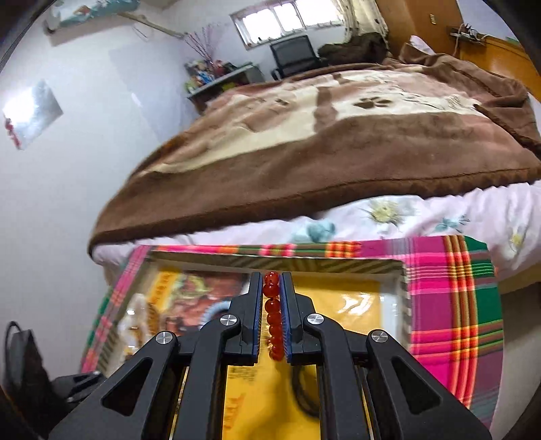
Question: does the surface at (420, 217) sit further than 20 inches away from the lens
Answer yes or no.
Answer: No.

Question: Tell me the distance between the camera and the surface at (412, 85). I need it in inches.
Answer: 22.8 inches.

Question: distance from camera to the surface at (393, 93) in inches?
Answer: 21.6 inches.

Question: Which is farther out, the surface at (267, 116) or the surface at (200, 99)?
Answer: The surface at (200, 99).

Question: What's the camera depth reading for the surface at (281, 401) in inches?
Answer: 4.9 inches.

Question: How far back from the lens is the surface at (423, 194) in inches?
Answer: 10.4 inches.

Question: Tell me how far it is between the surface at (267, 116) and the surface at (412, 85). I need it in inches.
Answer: 26.3 inches.

